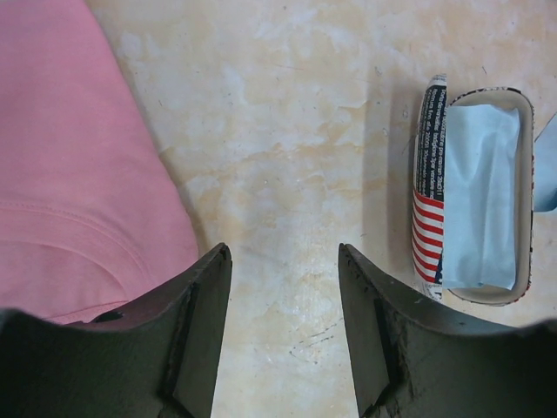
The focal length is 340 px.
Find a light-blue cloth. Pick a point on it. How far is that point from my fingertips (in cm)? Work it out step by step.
Where the fingertips would meet: at (285, 253), depth ≈ 14.9 cm
Light-blue cloth: at (482, 132), depth ≈ 24.7 cm
Ahead = object depth - fingertip depth = 24.7 - 14.9 = 9.8 cm
Right of the fingertips ≈ 14.6 cm
Down from the fingertips ≈ -7.6 cm
Total distance = sqrt(ahead^2 + right^2 + down^2) = sqrt(9.8^2 + 14.6^2 + (-7.6)^2) = 19.2 cm
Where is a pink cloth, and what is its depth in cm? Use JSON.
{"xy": [96, 226], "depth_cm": 18.6}
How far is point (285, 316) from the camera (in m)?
0.235
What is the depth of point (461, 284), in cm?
25.7
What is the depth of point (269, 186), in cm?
23.3
